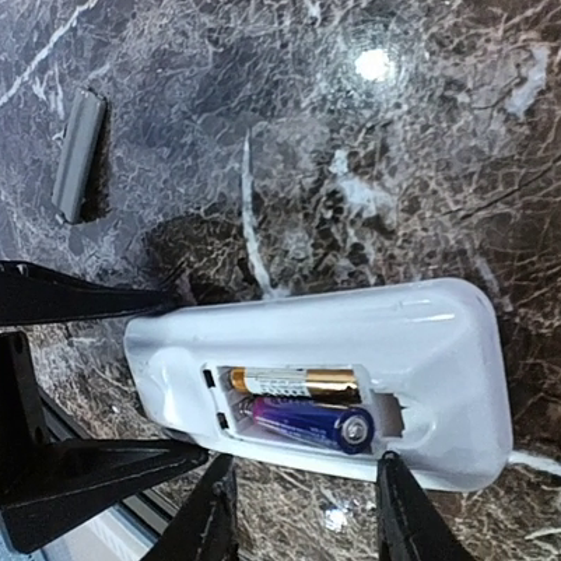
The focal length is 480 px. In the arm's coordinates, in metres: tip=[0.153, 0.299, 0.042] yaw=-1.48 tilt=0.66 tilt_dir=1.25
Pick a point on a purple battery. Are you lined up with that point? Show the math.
Purple battery: at (340, 428)
Going straight down, the gripper lands at: (338, 445)
Error right in the picture: about 0.000 m
Error up in the picture: about 0.005 m
Picture right, in the arm's axes = (cos(yaw), sin(yaw)) = (cos(-1.48), sin(-1.48)) = (0.091, -0.996)
Picture up, in the arm's axes = (-sin(yaw), cos(yaw)) = (0.996, 0.091)
Move = error right * picture right + error up * picture up = 0.000 * (0.091, -0.996) + 0.005 * (0.996, 0.091) = (0.005, 0.000) m
Goal = tip + move = (0.153, 0.299) + (0.005, 0.000) = (0.158, 0.299) m
Length of the move = sqrt(0.005^2 + 0.000^2) = 0.005 m
Lined up (within 0.02 m)? 0.005 < 0.02, so yes
